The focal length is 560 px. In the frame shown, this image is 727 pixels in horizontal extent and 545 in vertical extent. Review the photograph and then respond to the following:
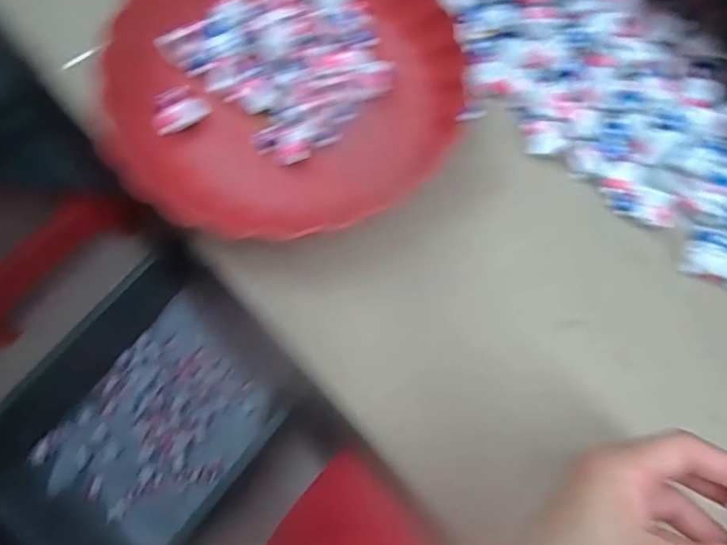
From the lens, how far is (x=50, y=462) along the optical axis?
98.6 cm

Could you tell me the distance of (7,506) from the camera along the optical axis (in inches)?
32.89

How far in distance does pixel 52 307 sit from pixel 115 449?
0.294 meters

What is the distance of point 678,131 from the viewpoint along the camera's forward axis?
0.372 metres

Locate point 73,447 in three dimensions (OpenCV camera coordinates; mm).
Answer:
(-501, 302, 994)

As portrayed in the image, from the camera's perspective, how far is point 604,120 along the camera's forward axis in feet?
1.265

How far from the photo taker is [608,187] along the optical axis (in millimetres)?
384

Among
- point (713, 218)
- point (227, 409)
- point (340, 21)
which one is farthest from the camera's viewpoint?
point (227, 409)

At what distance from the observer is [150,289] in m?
1.052

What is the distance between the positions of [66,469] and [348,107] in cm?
88.9

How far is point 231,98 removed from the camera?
400 millimetres

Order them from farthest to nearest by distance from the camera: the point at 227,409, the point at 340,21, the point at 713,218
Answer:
the point at 227,409
the point at 340,21
the point at 713,218

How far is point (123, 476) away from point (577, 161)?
911mm

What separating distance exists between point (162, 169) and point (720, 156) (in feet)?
1.210

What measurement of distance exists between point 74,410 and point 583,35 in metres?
1.000

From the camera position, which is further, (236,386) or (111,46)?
(236,386)

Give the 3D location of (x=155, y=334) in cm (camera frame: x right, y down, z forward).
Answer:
(-38.4, 11.4, 105.4)

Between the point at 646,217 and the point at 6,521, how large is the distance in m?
0.918

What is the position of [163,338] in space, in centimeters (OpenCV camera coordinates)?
(-36.9, 12.1, 105.4)

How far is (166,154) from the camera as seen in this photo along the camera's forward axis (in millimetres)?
373

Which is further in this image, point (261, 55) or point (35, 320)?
point (35, 320)

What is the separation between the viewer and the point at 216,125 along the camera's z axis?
0.400 meters

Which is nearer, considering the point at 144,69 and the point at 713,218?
the point at 713,218
